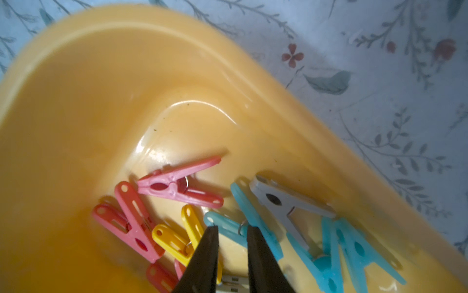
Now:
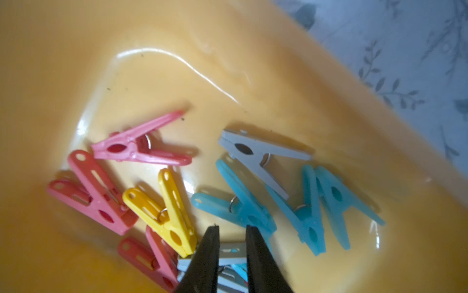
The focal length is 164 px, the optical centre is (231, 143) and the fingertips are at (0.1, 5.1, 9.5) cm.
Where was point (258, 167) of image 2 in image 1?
[284, 217]
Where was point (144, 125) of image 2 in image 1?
[186, 169]
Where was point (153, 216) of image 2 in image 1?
[180, 249]
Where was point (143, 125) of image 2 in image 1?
[185, 169]
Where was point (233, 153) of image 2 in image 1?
[262, 200]
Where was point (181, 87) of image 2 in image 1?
[220, 135]
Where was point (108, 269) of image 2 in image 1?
[136, 292]
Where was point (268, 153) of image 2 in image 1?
[295, 206]
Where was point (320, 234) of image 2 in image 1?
[339, 285]
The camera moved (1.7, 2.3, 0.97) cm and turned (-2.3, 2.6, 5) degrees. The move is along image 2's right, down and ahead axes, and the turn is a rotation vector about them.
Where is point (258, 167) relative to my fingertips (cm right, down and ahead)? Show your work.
Same point in image 1: (284, 217)
Lens distortion: small, but non-square pixels can throw off triangulation
Depth by eye ≈ 9.6 cm
Right of the camera = (x - centre x) * depth / focal length = (258 - 231) * 9.6 / 164 = 1.6 cm
Down from the camera = (y - centre y) * depth / focal length = (167 - 143) * 9.6 / 164 = 1.4 cm
Offset = (right, down, depth) - fingertips = (1.6, 1.4, 9.6) - (0.1, 5.1, 9.5) = (1.5, -3.7, 0.1) cm
Between the fingers? no
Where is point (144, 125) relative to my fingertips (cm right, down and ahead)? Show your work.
Same point in image 1: (186, 169)
Lens distortion: small, but non-square pixels can throw off triangulation
Depth by eye ≈ 9.2 cm
Right of the camera = (x - centre x) * depth / focal length = (144 - 231) * 9.2 / 164 = -4.9 cm
Down from the camera = (y - centre y) * depth / focal length = (125 - 143) * 9.2 / 164 = -1.0 cm
Offset = (right, down, depth) - fingertips = (-4.9, -1.0, 9.2) - (0.1, 5.1, 9.5) = (-5.0, -6.1, -0.3) cm
Between the fingers? no
